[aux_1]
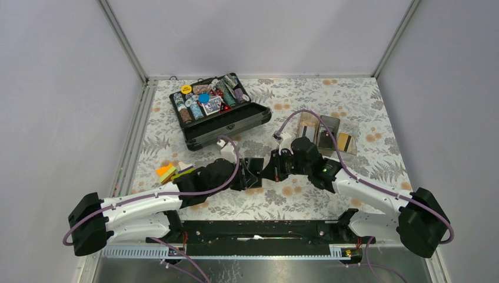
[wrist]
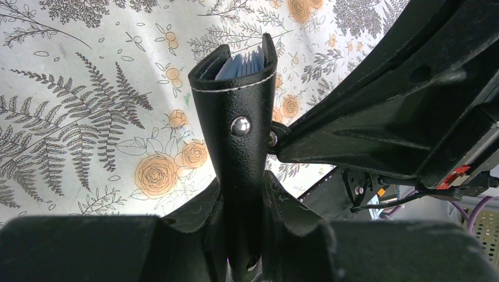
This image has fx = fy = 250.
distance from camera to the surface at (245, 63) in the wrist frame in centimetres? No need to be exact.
9
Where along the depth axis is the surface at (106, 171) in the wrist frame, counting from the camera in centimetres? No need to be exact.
21
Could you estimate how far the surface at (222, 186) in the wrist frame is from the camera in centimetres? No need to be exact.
9
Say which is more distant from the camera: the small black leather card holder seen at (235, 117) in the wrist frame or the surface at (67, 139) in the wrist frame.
surface at (67, 139) in the wrist frame
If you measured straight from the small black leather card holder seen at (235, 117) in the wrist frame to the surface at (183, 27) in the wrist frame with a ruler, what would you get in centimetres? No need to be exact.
22
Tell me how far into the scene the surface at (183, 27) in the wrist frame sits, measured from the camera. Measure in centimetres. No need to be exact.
25
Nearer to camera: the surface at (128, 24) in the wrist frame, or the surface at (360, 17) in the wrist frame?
surface at (128, 24) in the wrist frame
